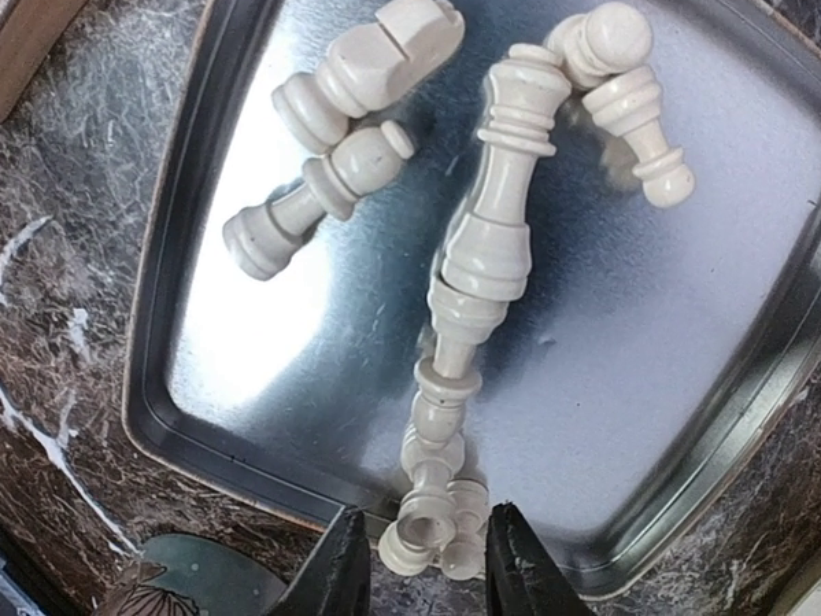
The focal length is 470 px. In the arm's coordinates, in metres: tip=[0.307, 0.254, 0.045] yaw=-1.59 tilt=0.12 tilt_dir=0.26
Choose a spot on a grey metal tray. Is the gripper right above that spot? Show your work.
Grey metal tray: at (657, 343)
Going straight down, the gripper lands at: (427, 526)
Error right in the picture: about 0.057 m
Error up in the picture: about 0.030 m
Picture right, in the arm's axes = (cos(yaw), sin(yaw)) = (cos(-1.59), sin(-1.59)) = (-0.019, -1.000)
Picture up, in the arm's axes = (-sin(yaw), cos(yaw)) = (1.000, -0.019)
Move = error right * picture right + error up * picture up = 0.057 * (-0.019, -1.000) + 0.030 * (1.000, -0.019) = (0.029, -0.058) m
New position = tip + move = (0.307, 0.254) + (0.029, -0.058) = (0.336, 0.196) m
Distance to move = sqrt(0.029^2 + (-0.058)^2) = 0.065 m
Lined up (within 0.02 m)? 0.065 >= 0.02, so no
